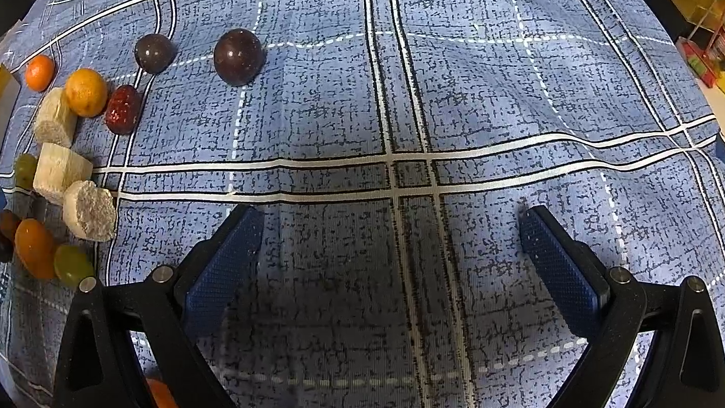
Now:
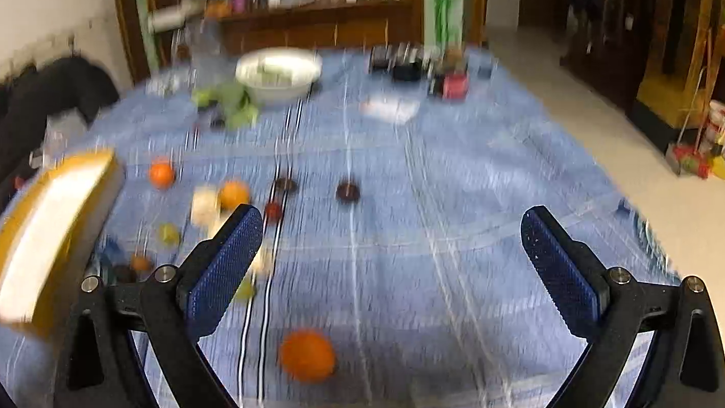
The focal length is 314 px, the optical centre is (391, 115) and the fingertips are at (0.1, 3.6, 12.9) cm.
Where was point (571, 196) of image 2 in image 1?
[655, 96]
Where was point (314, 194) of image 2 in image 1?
[193, 63]
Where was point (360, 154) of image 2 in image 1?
out of view
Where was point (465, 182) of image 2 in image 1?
[469, 39]
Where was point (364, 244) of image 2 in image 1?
[255, 163]
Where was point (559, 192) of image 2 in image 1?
[637, 82]
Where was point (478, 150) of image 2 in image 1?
out of view
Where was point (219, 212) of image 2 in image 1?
[65, 122]
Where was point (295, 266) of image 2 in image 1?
[141, 214]
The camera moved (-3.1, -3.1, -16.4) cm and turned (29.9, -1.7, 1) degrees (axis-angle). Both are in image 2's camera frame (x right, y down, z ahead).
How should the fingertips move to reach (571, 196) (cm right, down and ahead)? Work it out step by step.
Same point in image 1: (655, 96)
Lens distortion: too large to triangulate
Depth: about 28.7 cm
Right of the camera: about 19.2 cm
Down from the camera: about 8.6 cm
Offset = (right, down, depth) - fingertips = (19.2, 8.6, 28.7) - (0.1, 3.6, 12.9) = (19.1, 5.0, 15.8) cm
If I closed now, would that point be between the fingertips? no
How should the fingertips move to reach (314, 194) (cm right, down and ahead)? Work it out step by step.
Same point in image 1: (193, 63)
Lens distortion: too large to triangulate
Depth: about 32.1 cm
Right of the camera: about -8.2 cm
Down from the camera: about 8.4 cm
Offset = (right, down, depth) - fingertips = (-8.2, 8.4, 32.1) - (0.1, 3.6, 12.9) = (-8.3, 4.8, 19.2) cm
If I closed now, would that point be between the fingertips? no
